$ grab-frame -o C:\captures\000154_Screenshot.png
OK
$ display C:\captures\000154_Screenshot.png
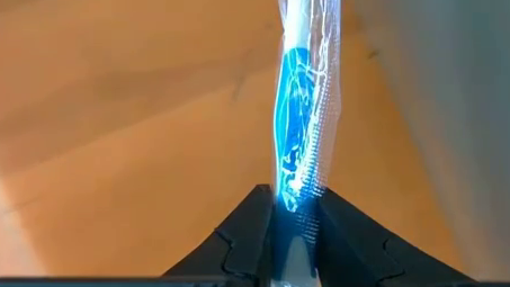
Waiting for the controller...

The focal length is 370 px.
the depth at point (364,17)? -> 171 millimetres
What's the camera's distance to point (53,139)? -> 136 millimetres
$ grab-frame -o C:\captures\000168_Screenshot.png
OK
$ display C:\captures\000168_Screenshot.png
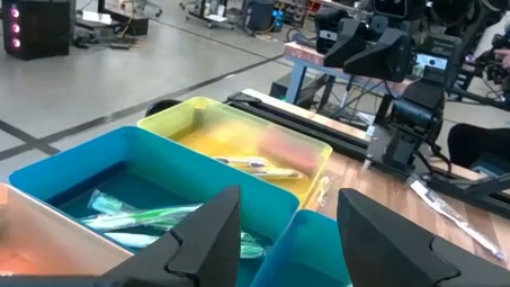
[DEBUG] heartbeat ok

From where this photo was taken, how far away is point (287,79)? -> 2293 millimetres
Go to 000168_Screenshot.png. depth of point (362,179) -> 664 millimetres
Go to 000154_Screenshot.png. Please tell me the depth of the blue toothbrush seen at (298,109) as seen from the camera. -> 98 millimetres
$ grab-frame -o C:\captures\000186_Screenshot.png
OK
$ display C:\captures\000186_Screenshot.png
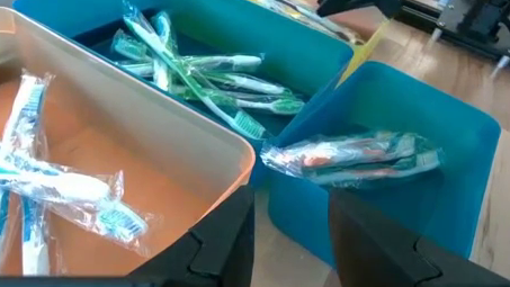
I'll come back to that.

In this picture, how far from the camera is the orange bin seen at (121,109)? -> 273 millimetres
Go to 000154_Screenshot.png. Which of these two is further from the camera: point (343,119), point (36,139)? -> point (343,119)
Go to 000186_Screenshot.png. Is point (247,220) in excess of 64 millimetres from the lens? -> yes
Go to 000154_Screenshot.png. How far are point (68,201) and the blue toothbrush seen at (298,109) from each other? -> 94 millimetres
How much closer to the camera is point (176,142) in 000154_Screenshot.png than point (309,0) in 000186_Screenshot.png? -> 391 millimetres
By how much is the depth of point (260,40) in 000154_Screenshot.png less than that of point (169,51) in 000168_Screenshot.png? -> 4186 millimetres
